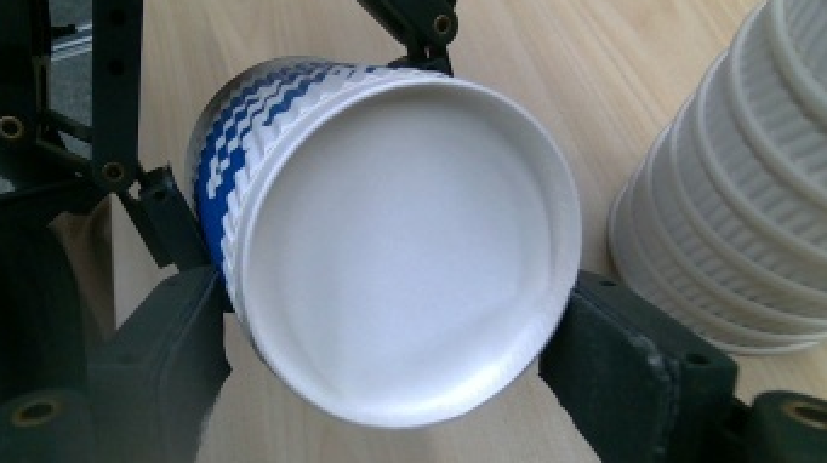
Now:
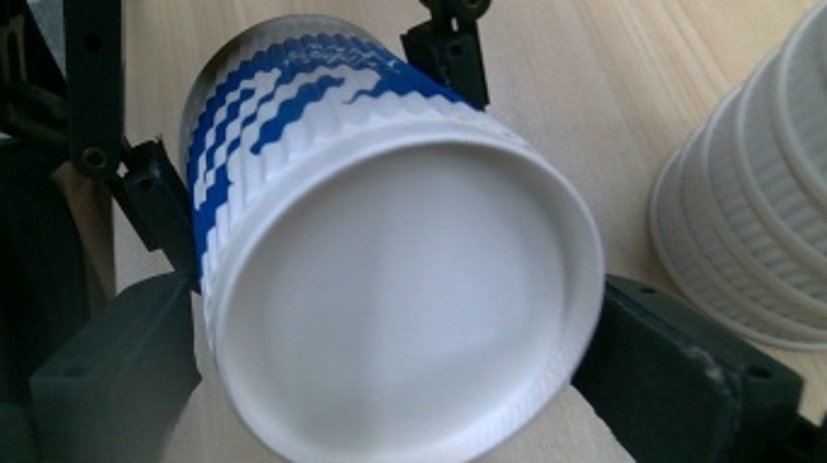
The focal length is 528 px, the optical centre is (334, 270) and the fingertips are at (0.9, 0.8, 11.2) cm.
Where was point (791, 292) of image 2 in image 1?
[733, 297]
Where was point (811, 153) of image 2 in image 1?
[728, 172]
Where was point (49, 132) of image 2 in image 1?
[69, 154]
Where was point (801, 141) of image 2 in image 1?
[719, 163]
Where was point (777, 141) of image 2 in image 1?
[701, 164]
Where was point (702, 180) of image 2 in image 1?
[648, 202]
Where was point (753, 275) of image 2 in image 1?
[699, 283]
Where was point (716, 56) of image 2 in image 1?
[657, 98]
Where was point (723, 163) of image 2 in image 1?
[664, 186]
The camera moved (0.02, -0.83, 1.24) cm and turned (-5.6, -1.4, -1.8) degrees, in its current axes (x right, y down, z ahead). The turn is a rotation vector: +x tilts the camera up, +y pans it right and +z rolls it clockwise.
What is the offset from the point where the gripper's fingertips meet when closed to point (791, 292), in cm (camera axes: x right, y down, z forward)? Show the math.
Same point in image 1: (733, 297)
Lens distortion: small
Corrected for the turn = (733, 297) rotated by (5.6, 1.4, 1.8) degrees = (753, 258)
Shift in x = 753 - 791 = -38 px
Pixels from centre = 753 - 334 = 419 px
Depth = (focal length * move right - pixels from centre * move ahead) / shift = (528 * 0.02 - 419 * 1.24) / (-38) = (10.56 - 519.56) / (-38) = -509 / (-38) = 13.4 cm
Right of the camera = (x - centre x) * depth / focal length = (791 - 334) * 13.4 / 528 = 11.6 cm
Down from the camera = (y - centre y) * depth / focal length = (292 - 270) * 13.4 / 528 = 0.6 cm
From the fingertips = (right, down, depth) - fingertips = (11.6, 0.6, 13.4) - (0.9, 0.8, 11.2) = (10.7, -0.2, 2.2) cm
Between the fingers? no
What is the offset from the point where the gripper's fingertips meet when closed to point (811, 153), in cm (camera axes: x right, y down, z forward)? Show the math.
Same point in image 1: (728, 172)
Lens distortion: small
Corrected for the turn = (728, 172) rotated by (5.6, 1.4, 1.8) degrees = (762, 128)
Shift in x = 762 - 811 = -49 px
Pixels from centre = 762 - 334 = 428 px
Depth = (focal length * move right - pixels from centre * move ahead) / shift = (528 * 0.02 - 428 * 1.24) / (-49) = (10.56 - 530.72) / (-49) = -520.16 / (-49) = 10.6 cm
Right of the camera = (x - centre x) * depth / focal length = (811 - 334) * 10.6 / 528 = 9.6 cm
Down from the camera = (y - centre y) * depth / focal length = (153 - 270) * 10.6 / 528 = -2.3 cm
From the fingertips = (right, down, depth) - fingertips = (9.6, -2.3, 10.6) - (0.9, 0.8, 11.2) = (8.7, -3.1, -0.6) cm
Between the fingers? no
